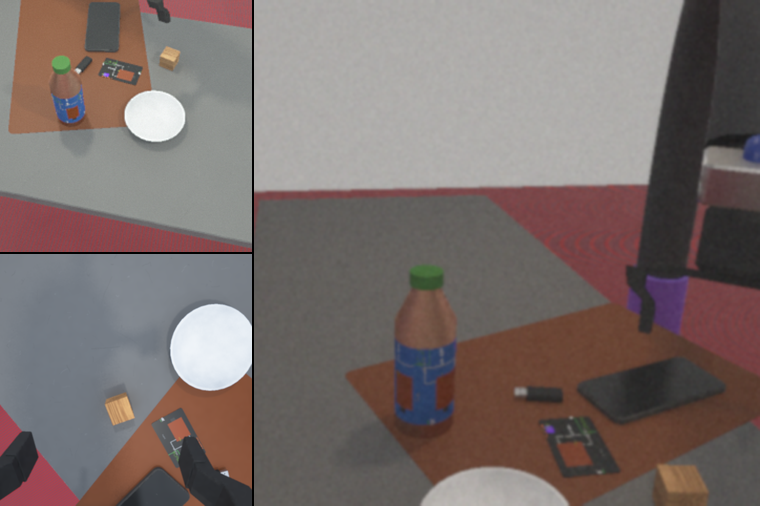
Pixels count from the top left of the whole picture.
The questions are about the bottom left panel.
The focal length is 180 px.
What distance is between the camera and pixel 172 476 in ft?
0.984

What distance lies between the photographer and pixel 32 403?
27.6cm

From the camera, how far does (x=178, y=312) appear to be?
10.59 inches

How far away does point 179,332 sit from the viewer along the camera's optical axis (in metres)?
0.257

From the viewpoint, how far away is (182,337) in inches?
10.46

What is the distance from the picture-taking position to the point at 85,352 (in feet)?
0.888

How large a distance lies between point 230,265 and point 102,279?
0.596ft

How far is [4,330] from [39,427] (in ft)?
0.509

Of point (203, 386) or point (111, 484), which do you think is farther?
point (111, 484)

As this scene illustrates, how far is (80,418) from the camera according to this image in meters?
0.282

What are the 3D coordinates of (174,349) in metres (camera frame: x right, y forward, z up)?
(0.067, 0.258, 0.042)

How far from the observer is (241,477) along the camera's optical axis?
0.305 meters

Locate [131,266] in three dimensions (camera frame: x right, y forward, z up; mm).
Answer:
(8, 259, 160)

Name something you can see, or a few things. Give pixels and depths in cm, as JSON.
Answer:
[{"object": "cube", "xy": [119, 409], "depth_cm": 25.0}, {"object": "bowl", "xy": [212, 347], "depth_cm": 27.3}, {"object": "card", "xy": [174, 433], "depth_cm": 29.0}]

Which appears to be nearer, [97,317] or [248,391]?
[97,317]

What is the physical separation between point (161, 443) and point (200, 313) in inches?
7.91

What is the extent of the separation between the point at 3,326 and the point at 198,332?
285 mm
